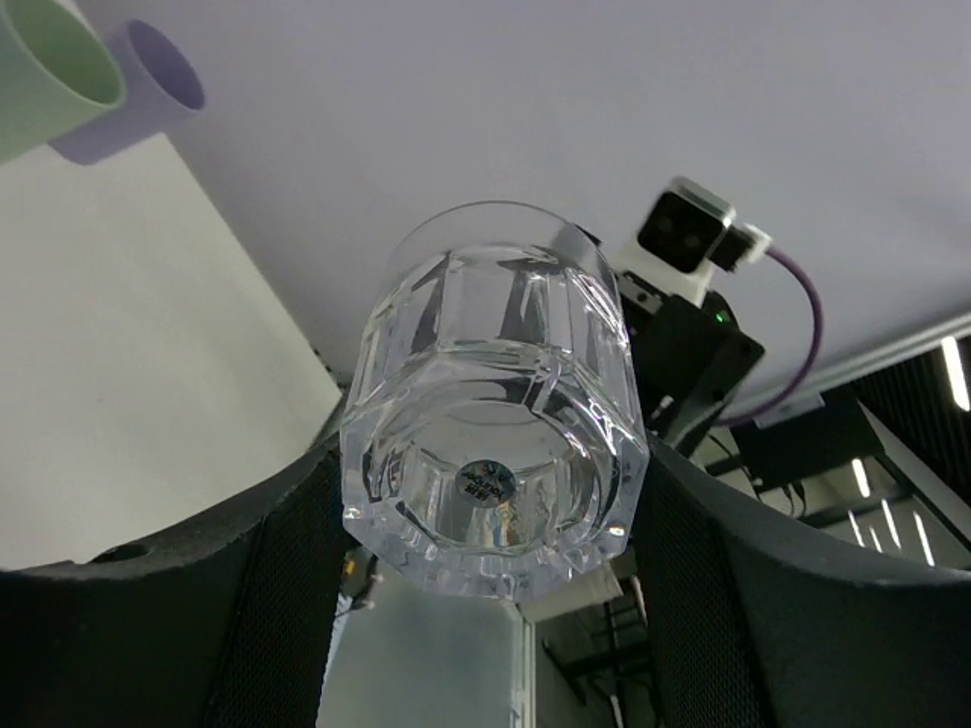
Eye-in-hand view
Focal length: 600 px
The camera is 400 millimetres above the table.
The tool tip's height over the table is 356 millimetres.
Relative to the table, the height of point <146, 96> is 112 millimetres.
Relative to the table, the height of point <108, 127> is 60 millimetres.
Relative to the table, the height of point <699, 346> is 428 millimetres.
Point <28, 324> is 0 millimetres above the table.
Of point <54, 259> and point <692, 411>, point <692, 411> is higher.
